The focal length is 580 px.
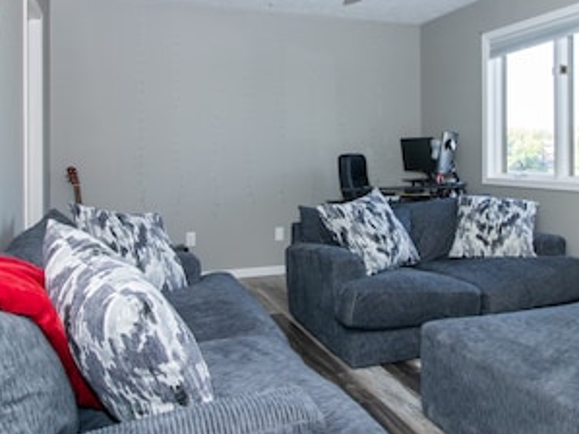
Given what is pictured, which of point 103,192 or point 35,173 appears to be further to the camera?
point 103,192

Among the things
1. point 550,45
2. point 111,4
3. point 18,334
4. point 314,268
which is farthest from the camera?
point 111,4

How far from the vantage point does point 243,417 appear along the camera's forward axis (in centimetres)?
116

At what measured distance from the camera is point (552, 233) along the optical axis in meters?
3.98

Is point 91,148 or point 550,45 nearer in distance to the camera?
point 550,45

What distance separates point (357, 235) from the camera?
11.3 ft

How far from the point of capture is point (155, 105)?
4900 millimetres

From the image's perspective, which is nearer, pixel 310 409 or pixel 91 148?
pixel 310 409

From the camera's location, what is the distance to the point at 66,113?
4.67 metres

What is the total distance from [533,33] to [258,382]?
3511 millimetres

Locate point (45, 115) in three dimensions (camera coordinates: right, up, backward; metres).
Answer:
(-1.78, 0.77, -4.33)

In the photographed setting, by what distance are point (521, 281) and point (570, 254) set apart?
32.5 inches

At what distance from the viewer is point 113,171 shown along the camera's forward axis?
15.9ft

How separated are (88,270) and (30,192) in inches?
99.5

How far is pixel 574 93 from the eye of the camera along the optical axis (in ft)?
12.5

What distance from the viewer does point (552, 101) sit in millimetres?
3991

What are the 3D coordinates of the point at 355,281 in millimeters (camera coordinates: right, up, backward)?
(355, -328, -3069)

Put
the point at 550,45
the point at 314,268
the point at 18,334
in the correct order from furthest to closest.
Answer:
the point at 550,45 > the point at 314,268 > the point at 18,334

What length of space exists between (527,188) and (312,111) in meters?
2.08

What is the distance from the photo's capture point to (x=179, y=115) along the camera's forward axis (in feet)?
16.3

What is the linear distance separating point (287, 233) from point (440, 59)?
218 cm

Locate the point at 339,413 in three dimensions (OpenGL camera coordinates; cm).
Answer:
(13, -49, -151)

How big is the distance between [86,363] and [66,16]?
160 inches
